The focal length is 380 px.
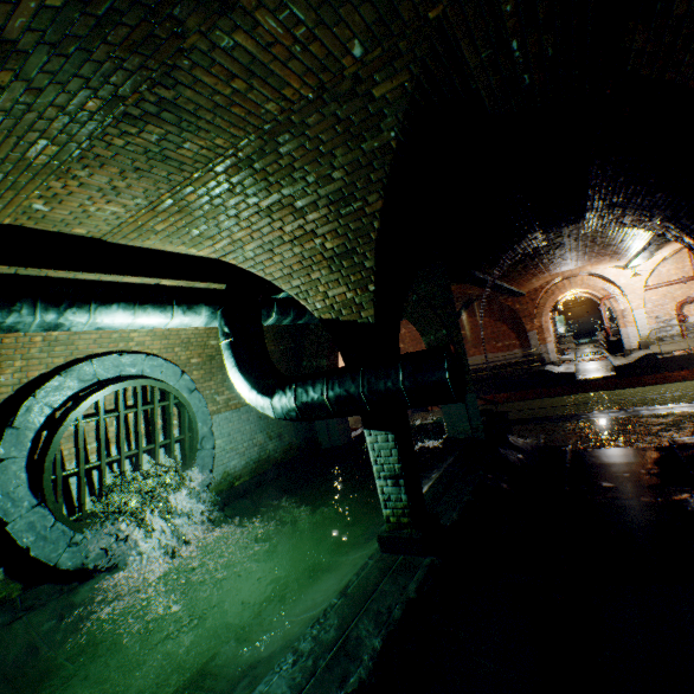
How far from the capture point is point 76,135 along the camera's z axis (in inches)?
104

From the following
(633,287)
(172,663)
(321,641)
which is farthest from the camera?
(633,287)

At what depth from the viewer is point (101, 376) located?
625cm

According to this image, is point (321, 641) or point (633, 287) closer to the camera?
point (321, 641)

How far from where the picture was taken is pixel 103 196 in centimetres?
350

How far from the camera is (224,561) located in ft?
20.8

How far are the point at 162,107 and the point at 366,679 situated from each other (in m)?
4.45

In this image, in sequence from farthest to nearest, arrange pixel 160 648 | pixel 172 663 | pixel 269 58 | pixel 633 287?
1. pixel 633 287
2. pixel 160 648
3. pixel 172 663
4. pixel 269 58

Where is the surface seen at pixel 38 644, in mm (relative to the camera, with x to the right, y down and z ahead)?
(-3859, 3719, 4878)

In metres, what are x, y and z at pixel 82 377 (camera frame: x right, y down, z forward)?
(-4.15, 0.47, 6.01)

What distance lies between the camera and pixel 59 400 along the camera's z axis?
5.77m

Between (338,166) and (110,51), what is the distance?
5.98ft

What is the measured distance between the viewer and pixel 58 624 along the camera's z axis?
5162 mm

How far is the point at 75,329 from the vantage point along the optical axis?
4.31 m

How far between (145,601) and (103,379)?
338 centimetres

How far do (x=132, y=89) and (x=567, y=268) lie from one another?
18.4m

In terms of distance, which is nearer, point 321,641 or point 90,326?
point 321,641

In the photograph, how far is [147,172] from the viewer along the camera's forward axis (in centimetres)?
327

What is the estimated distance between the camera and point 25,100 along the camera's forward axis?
2101 millimetres

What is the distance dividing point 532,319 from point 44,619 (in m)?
22.4

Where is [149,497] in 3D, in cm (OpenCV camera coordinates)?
(-358, 273, 699)

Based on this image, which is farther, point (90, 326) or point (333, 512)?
point (333, 512)

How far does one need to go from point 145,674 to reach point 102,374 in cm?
412
